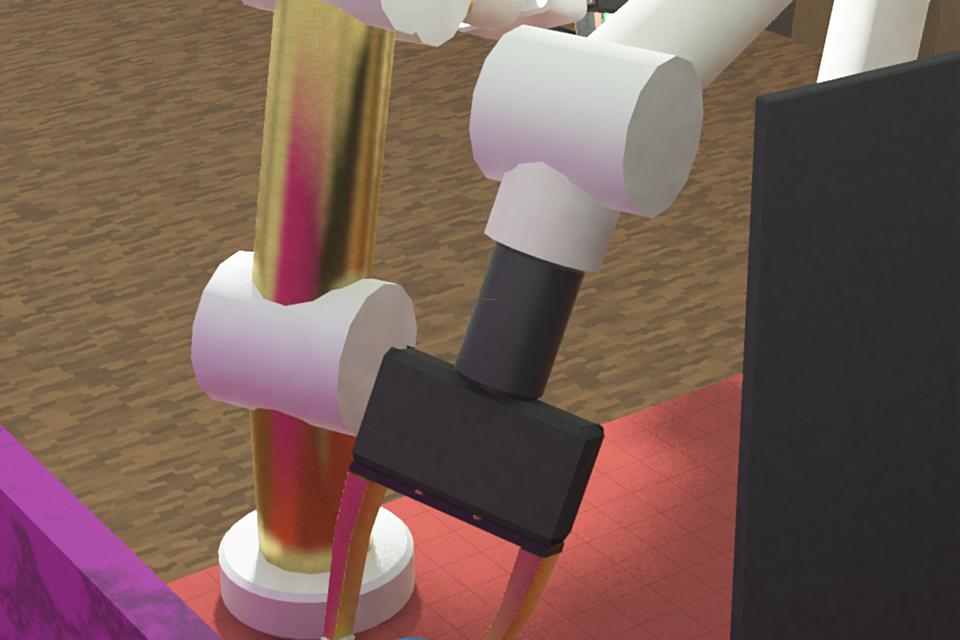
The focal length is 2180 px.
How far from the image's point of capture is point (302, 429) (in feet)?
4.319

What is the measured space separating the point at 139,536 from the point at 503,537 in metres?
1.771

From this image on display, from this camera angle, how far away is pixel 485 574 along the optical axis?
4.671 feet

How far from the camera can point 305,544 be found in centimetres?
135.4

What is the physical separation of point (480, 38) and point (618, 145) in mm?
3509

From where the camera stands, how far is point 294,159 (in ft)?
4.170

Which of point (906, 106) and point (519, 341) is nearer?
point (906, 106)

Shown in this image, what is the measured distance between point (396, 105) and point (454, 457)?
10.191 feet

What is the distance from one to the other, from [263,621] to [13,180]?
2645 mm

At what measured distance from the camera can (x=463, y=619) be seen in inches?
54.26

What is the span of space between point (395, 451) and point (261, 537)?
27.5cm

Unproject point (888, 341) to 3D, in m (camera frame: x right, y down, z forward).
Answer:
(0.179, 0.009, 0.956)

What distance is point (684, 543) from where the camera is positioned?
1.454 meters

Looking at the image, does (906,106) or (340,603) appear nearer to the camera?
(906,106)

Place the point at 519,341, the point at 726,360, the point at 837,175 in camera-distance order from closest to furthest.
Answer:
the point at 837,175 → the point at 519,341 → the point at 726,360

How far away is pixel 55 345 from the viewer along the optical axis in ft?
10.822

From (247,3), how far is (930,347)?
50.3 cm

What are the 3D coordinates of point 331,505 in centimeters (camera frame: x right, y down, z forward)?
(-9.1, 11.4, 134.4)

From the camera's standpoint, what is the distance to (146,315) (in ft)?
11.109

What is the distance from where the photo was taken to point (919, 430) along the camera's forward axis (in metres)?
0.989

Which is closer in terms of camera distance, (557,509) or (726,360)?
(557,509)

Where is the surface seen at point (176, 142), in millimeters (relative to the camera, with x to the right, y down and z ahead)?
(-559, -327, 4025)

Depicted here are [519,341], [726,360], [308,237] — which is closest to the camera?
[519,341]
